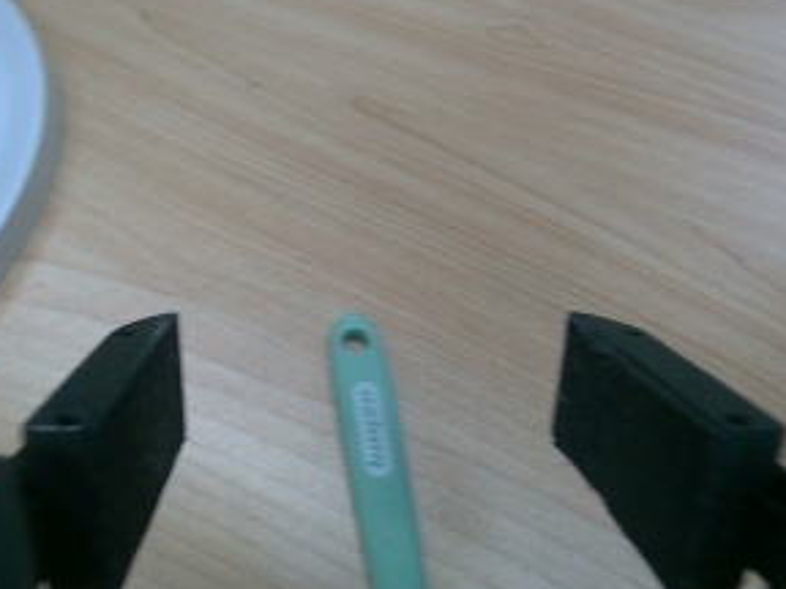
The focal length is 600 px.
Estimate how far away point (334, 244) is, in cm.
18.2
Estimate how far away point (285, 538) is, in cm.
14.6
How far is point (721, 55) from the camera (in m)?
0.217
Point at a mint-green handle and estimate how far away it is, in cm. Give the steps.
Location: (364, 385)
Edge pixels: (349, 483), (408, 473)
Size in the image = √((408 - 349)² + (483 - 473)²) = 60 px
True size ≈ 1.5 cm
Distance = focal length · true size / size in the image = 600 · 1.5 / 60 = 15.0 cm
